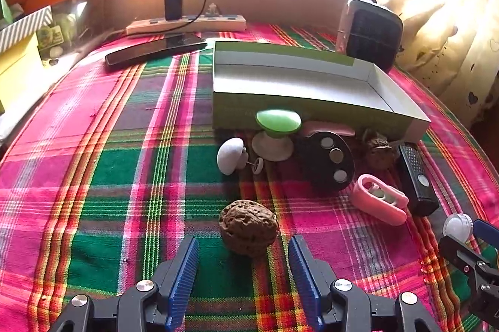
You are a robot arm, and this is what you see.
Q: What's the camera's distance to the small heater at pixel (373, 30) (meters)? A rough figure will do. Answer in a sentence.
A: From the viewpoint of this photo, the small heater at pixel (373, 30) is 0.28 m away.
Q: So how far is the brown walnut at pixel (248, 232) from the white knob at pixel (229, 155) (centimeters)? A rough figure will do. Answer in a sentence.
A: The direct distance between the brown walnut at pixel (248, 232) and the white knob at pixel (229, 155) works out to 6 cm.
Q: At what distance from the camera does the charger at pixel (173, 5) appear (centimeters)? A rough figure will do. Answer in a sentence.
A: In this image, the depth of the charger at pixel (173, 5) is roughly 36 cm.
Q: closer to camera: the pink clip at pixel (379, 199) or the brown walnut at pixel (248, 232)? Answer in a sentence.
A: Between the pink clip at pixel (379, 199) and the brown walnut at pixel (248, 232), the lens is nearest to the brown walnut.
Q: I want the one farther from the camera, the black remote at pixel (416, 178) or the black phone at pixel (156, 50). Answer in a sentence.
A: Comparing how far the black remote at pixel (416, 178) and the black phone at pixel (156, 50) are from the camera, the farther is the black phone.
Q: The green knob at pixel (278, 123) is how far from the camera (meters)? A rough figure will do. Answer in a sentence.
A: Relative to the camera, the green knob at pixel (278, 123) sits at a depth of 0.16 m.
